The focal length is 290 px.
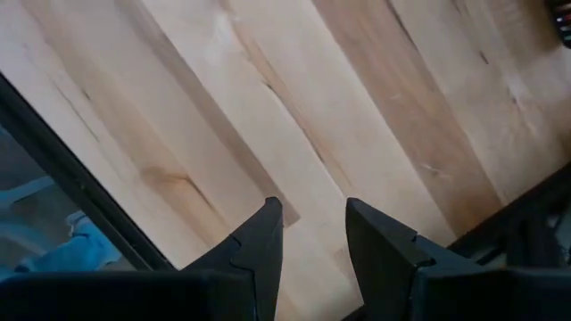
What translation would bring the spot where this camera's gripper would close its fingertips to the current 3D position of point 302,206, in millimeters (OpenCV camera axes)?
(-2, 14, 99)

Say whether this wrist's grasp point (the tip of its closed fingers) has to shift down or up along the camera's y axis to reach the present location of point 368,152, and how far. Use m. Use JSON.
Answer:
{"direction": "up", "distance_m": 0.024}

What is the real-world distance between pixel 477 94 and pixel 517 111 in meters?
0.034

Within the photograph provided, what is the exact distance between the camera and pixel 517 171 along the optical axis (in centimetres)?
21.8

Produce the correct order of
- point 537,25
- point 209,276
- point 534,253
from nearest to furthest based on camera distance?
point 209,276 → point 534,253 → point 537,25

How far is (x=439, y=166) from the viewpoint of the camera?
0.695ft

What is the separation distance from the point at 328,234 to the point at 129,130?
15.5 cm

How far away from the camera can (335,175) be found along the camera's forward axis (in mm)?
206

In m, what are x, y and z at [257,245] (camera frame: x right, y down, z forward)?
(-0.008, 0.020, 0.068)

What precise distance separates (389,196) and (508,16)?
14.8 cm

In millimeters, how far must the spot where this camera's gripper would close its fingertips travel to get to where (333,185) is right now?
100

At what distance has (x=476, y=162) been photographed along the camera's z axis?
0.702 feet

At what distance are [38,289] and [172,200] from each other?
0.569 ft

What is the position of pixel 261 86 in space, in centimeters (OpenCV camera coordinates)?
(-1.9, -5.0, 19.1)

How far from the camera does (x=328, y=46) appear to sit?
0.190 metres

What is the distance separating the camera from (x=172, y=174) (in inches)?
7.72

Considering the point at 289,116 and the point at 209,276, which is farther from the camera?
the point at 289,116

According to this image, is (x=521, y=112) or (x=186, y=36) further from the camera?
(x=521, y=112)

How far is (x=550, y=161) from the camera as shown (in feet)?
0.718

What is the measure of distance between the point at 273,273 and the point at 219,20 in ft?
0.532

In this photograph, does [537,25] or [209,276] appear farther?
[537,25]

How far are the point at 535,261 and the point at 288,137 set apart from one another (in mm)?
170

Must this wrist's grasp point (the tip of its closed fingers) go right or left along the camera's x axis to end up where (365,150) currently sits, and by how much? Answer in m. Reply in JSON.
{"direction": "right", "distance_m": 0.042}

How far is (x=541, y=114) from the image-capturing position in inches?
8.33

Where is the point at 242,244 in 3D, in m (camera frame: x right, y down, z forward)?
(-0.012, 0.020, 0.068)

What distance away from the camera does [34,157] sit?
0.608 feet

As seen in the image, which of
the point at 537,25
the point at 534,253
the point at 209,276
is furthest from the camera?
the point at 537,25
